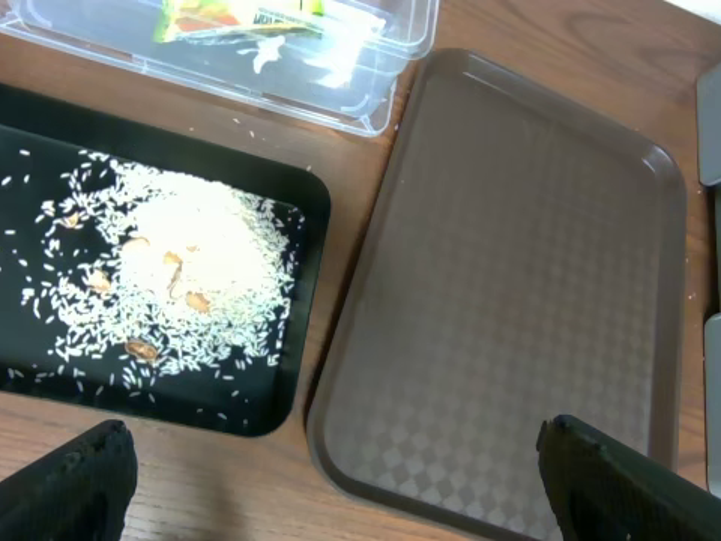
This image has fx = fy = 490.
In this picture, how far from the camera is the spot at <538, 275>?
0.433 meters
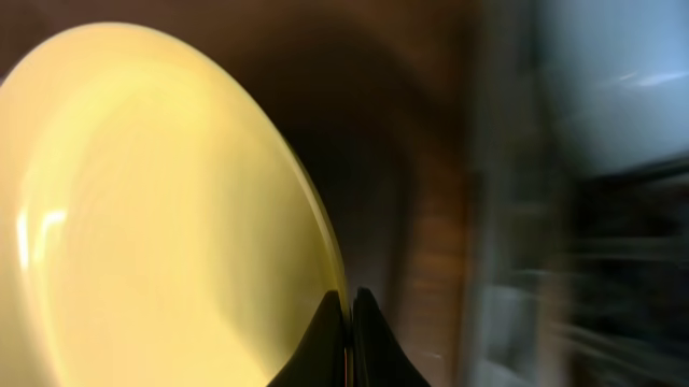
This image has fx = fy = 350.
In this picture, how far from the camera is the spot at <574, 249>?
0.253 meters
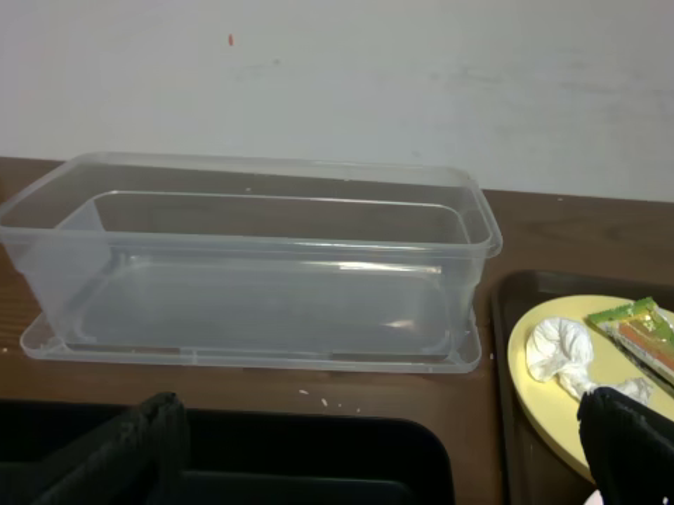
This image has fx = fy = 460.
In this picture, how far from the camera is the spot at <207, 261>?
0.292 meters
